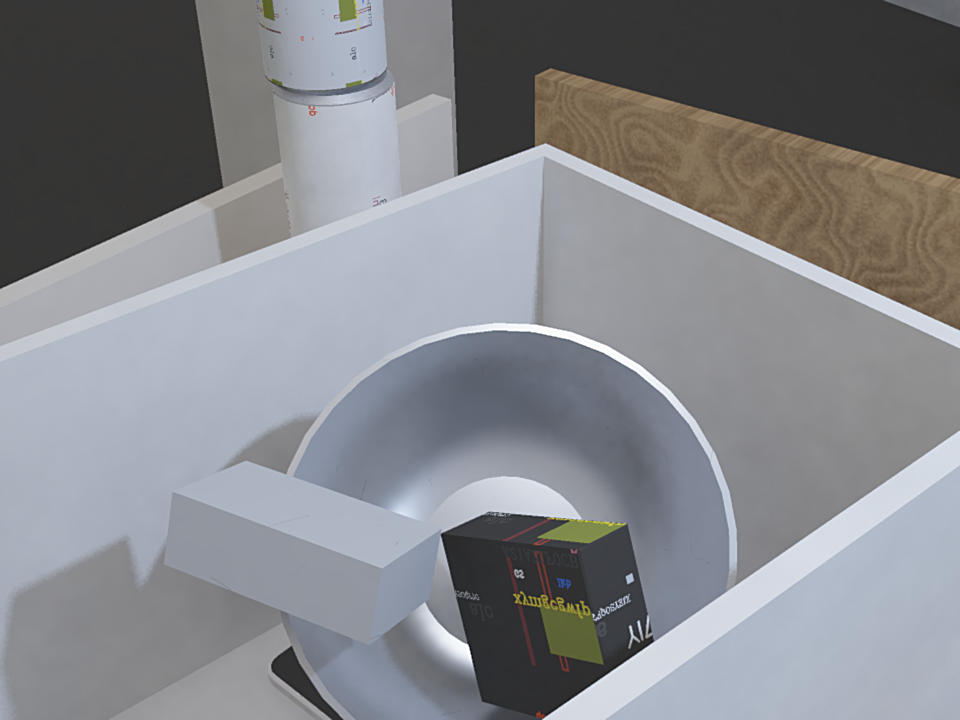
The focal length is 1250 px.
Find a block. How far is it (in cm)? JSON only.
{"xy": [303, 549], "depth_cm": 45.1}
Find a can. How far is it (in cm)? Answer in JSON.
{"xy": [337, 153], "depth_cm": 74.9}
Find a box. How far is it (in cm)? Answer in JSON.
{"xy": [545, 605], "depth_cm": 47.0}
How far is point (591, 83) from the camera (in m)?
0.986
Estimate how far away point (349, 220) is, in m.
0.600
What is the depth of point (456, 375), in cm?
55.7
